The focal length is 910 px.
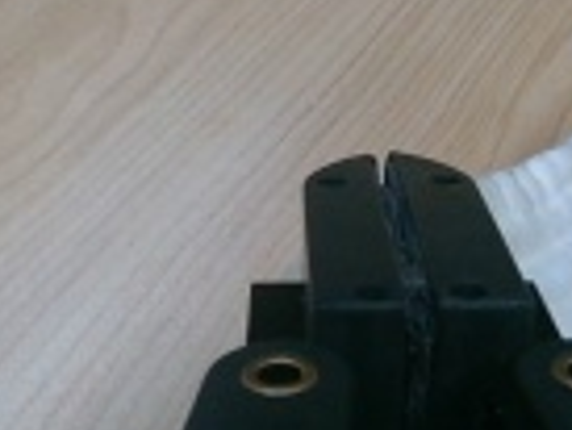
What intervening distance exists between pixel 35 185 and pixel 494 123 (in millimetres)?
110

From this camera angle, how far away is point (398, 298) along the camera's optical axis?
0.09 m

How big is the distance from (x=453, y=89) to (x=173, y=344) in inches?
3.79

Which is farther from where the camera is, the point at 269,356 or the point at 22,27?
the point at 22,27

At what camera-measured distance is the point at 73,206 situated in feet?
0.67

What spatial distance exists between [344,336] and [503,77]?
16.2 centimetres

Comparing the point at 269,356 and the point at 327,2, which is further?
the point at 327,2

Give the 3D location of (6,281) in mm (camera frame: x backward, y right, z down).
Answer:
(-193, -59, 14)

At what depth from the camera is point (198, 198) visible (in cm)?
20.7

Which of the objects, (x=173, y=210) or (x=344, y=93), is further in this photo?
(x=344, y=93)

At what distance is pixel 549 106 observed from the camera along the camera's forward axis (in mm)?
227

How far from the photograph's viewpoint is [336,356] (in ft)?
0.26

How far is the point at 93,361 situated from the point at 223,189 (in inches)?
1.94

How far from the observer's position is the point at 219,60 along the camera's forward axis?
0.23 m

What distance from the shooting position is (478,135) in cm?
22.1

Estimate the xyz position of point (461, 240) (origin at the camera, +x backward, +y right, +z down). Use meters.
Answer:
(-0.095, 0.019, 0.003)

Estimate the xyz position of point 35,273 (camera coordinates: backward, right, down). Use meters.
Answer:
(-0.195, -0.053, 0.013)

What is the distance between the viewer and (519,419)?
0.242 feet

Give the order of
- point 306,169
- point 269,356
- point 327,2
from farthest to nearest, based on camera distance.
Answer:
point 327,2
point 306,169
point 269,356

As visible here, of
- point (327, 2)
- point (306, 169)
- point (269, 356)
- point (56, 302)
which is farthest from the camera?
point (327, 2)

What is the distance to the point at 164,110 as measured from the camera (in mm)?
220

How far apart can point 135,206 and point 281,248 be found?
0.03 m
